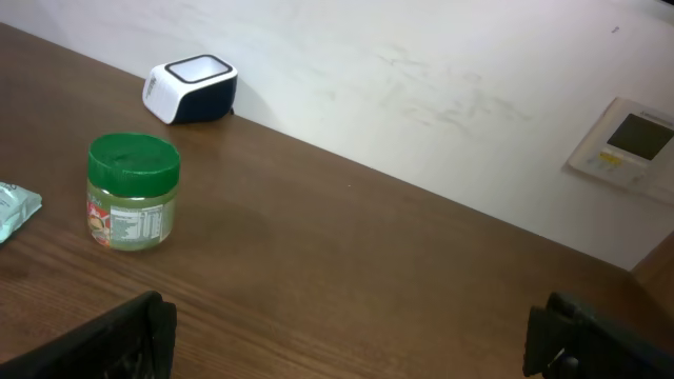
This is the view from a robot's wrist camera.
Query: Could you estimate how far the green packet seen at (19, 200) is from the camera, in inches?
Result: 10.5
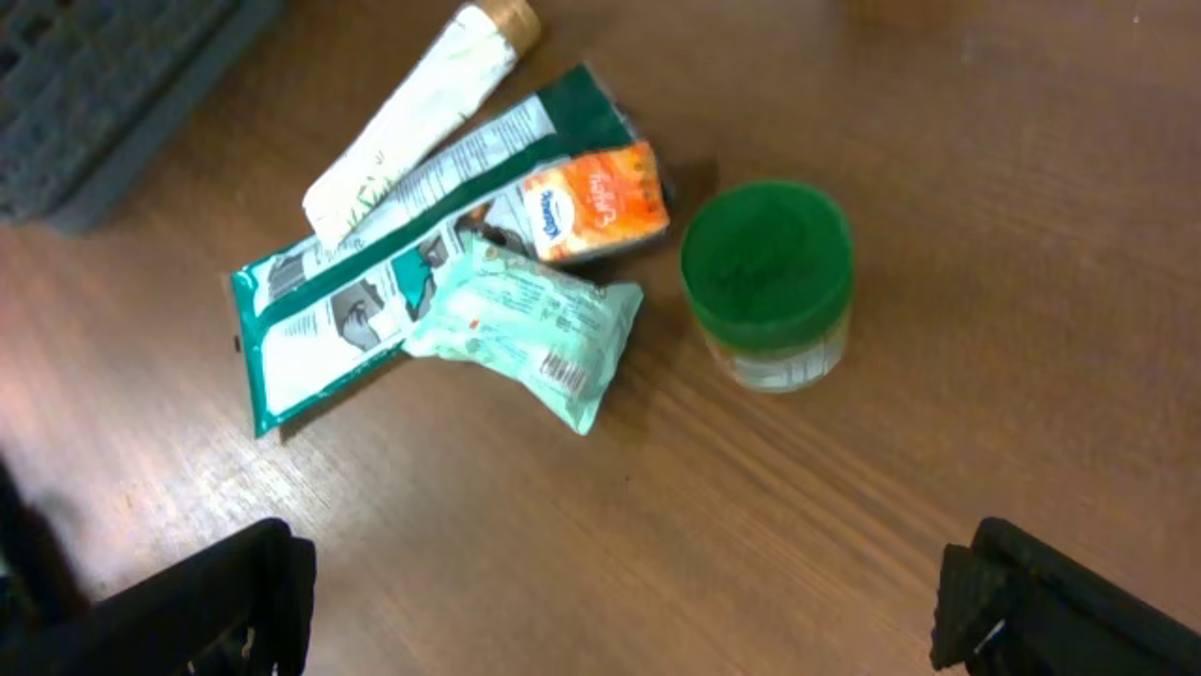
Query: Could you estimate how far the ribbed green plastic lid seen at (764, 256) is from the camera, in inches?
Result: 9.3
